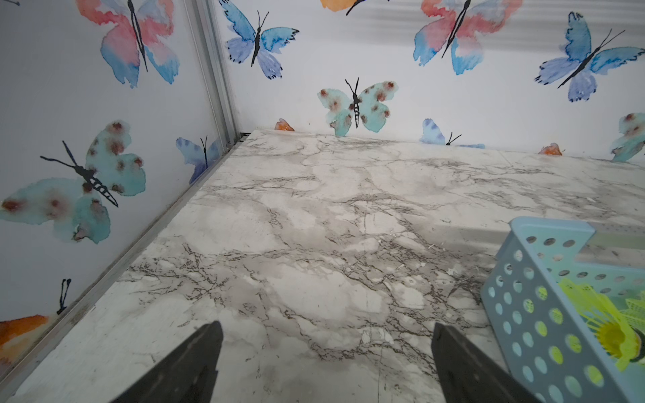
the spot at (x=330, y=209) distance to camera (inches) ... 12.2
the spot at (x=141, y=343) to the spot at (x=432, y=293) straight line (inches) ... 10.2
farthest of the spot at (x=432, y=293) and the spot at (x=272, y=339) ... spot at (x=432, y=293)
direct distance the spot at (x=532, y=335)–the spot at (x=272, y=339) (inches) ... 7.6
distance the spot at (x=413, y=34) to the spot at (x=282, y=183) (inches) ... 12.6
